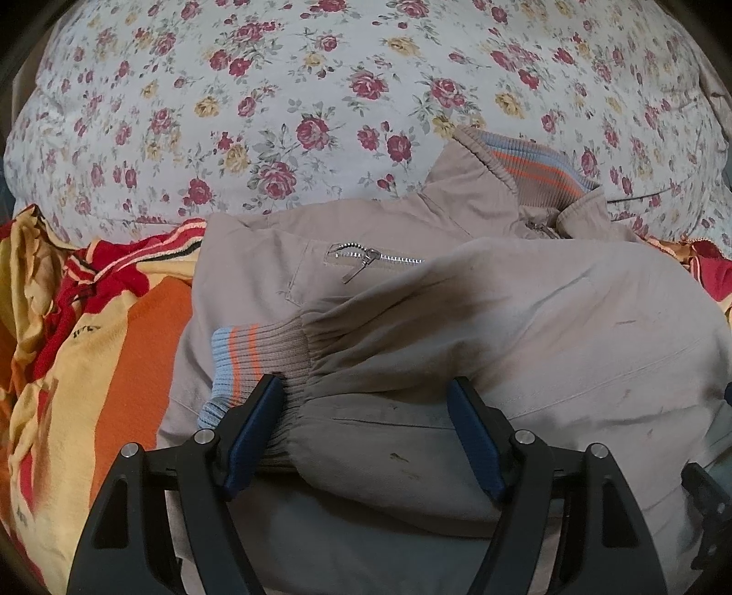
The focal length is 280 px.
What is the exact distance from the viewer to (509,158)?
0.18m

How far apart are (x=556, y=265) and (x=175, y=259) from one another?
26.9 cm

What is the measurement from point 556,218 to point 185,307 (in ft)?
0.98

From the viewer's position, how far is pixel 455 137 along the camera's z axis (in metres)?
0.18

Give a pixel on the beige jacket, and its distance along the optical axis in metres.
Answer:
(503,298), 0.121 metres

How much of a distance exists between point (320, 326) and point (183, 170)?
21.0 cm

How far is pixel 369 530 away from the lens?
78mm

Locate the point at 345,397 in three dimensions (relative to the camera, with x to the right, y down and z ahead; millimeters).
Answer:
(-8, 37, 110)

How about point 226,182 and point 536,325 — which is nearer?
point 536,325

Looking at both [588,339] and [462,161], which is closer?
[588,339]

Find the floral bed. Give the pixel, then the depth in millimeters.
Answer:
[320, 92], 174 millimeters

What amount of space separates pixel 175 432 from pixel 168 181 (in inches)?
8.71

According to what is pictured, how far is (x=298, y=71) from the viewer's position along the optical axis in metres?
0.17

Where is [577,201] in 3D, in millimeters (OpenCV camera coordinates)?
(176, -87, 173)

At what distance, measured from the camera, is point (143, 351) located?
14.0 cm

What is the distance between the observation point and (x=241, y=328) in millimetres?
125

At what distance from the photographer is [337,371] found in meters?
0.12

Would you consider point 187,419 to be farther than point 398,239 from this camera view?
No

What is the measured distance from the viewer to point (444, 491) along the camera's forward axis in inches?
3.02
